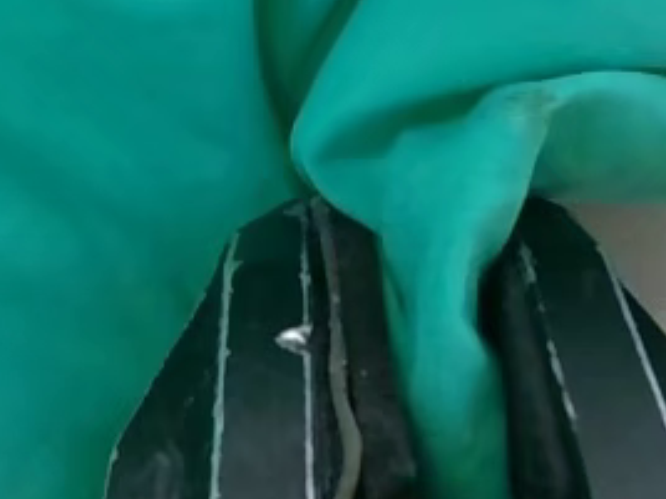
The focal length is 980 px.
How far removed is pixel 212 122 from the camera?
0.093m

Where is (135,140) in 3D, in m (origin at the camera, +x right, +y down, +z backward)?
(-0.019, -0.011, -0.095)

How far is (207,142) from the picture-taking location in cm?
9.3

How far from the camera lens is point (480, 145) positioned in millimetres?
74

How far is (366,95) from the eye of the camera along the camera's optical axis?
8.0cm

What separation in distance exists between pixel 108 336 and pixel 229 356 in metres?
0.027

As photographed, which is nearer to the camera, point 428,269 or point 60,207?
point 428,269

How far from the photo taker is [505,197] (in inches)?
2.87

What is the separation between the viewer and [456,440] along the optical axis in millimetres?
71

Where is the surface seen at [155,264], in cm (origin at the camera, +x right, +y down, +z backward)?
(-1.7, 0.1, -9.5)

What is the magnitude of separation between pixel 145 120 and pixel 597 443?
0.052 m

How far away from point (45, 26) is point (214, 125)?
0.79 inches

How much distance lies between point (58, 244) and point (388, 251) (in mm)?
36

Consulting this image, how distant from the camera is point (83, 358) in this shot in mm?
92

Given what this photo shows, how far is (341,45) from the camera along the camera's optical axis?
84 mm

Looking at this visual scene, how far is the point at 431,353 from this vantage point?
2.80 inches

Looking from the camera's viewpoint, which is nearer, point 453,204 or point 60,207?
point 453,204

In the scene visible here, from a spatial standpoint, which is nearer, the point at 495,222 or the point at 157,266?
the point at 495,222

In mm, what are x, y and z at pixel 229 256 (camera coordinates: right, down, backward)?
(-8, 0, -77)

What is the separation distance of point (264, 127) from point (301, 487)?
0.040 metres

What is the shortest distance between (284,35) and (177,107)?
0.013m
